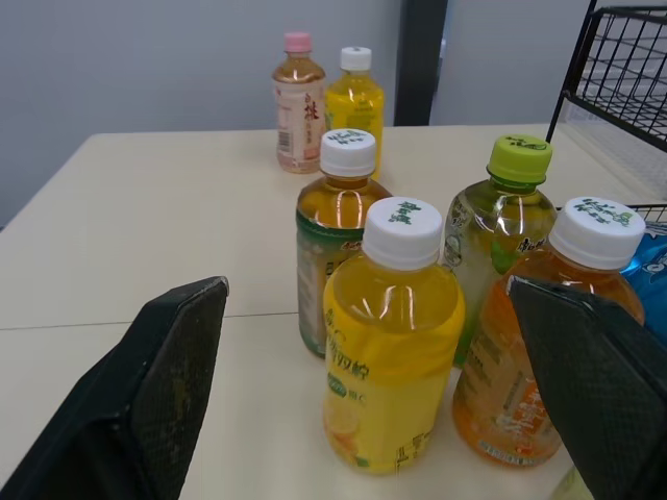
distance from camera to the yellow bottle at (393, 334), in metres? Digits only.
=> 0.162
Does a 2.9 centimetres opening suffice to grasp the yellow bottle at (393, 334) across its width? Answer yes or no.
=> no
